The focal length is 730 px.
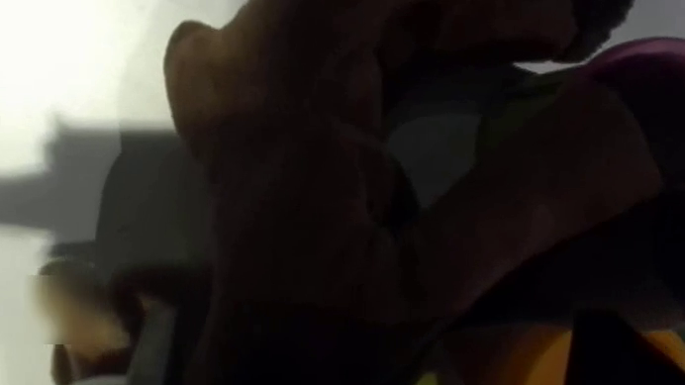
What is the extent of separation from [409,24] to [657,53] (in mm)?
57

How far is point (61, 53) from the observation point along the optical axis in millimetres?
195

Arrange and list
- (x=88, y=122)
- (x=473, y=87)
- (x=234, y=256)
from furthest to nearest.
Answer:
(x=473, y=87), (x=88, y=122), (x=234, y=256)

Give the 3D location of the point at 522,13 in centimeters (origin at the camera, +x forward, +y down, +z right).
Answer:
(19.0, -4.4, 4.3)

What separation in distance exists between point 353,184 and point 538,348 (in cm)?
7.0

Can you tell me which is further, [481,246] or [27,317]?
[27,317]

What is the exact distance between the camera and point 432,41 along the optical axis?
191mm

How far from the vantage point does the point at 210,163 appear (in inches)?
6.55

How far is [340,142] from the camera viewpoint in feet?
0.524

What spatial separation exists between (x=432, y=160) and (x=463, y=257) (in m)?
0.075

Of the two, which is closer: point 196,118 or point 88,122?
point 196,118

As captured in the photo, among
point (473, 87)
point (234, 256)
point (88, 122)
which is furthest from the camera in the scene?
point (473, 87)

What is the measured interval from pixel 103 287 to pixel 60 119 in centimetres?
4.9

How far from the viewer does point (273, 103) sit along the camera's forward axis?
16.2 cm

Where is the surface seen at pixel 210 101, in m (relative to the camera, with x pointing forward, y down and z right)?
(0.172, -0.022, -0.032)

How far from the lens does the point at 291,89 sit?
0.162 m

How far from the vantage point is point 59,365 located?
20.0 centimetres

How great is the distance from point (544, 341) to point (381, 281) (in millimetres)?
58

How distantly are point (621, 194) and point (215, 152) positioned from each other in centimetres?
8.9

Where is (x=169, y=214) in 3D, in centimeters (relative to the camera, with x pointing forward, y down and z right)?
(20.8, 0.6, -5.1)

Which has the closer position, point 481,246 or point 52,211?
point 481,246

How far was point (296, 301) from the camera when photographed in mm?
153

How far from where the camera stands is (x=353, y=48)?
167 millimetres
